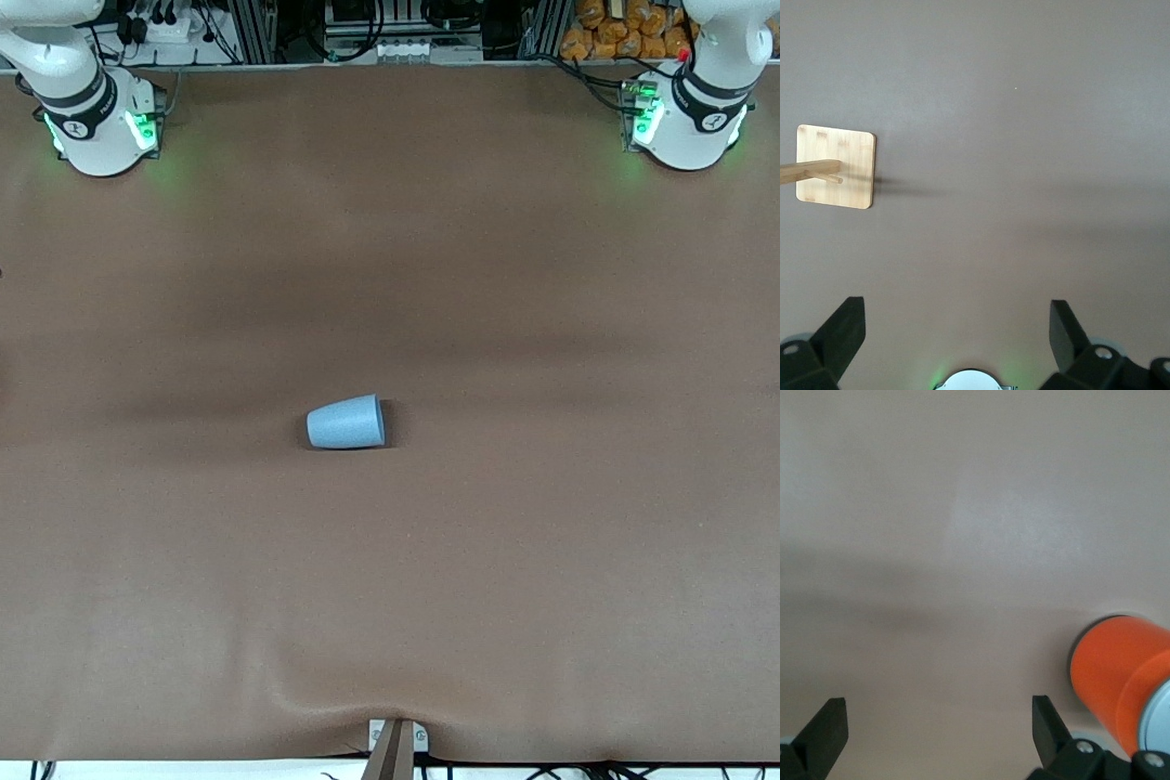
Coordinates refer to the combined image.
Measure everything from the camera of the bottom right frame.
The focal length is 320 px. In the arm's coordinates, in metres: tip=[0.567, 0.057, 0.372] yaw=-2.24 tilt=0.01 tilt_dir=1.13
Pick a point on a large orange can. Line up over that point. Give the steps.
Large orange can: at (1128, 675)
Spot straight below the gripper: (954, 595)
Gap right in the picture ≈ 0.219 m
Gap up in the picture ≈ -0.080 m
Picture right, in the arm's axes = (cos(yaw), sin(yaw)) = (cos(-2.24), sin(-2.24)) = (-0.620, -0.784)
Picture up, in the arm's axes = (-sin(yaw), cos(yaw)) = (0.784, -0.620)
Move = gap right × picture right + gap up × picture up = 0.219 × (-0.620, -0.784) + (-0.080) × (0.784, -0.620) = (-0.199, -0.122) m
New position = tip + move = (0.567, 0.057) + (-0.199, -0.122) = (0.368, -0.065) m
Distance to move = √((-0.199)² + (-0.122)²) = 0.233 m
Lined up to begin with (within 0.02 m)? 0.233 ≥ 0.02, so no
